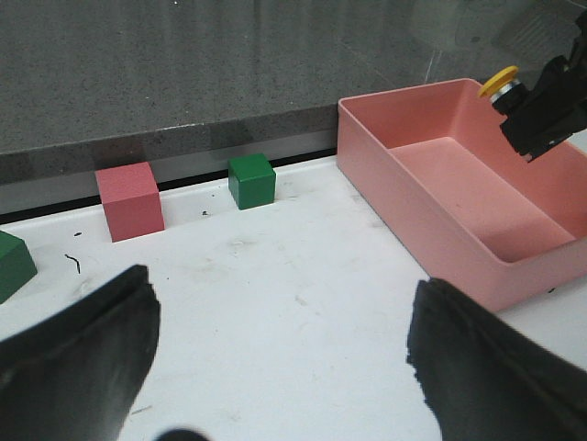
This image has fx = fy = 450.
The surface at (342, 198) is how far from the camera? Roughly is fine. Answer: It's 61 centimetres away.
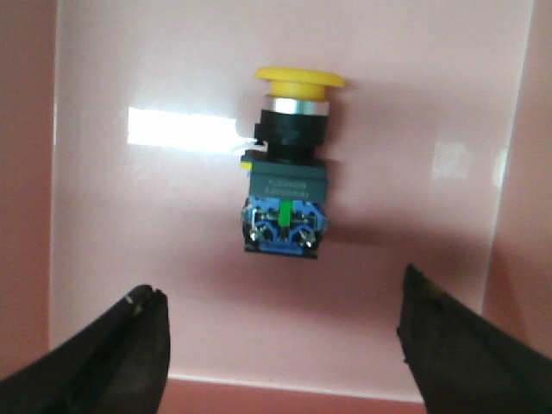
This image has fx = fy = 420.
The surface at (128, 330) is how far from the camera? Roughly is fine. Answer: It's 9 centimetres away.
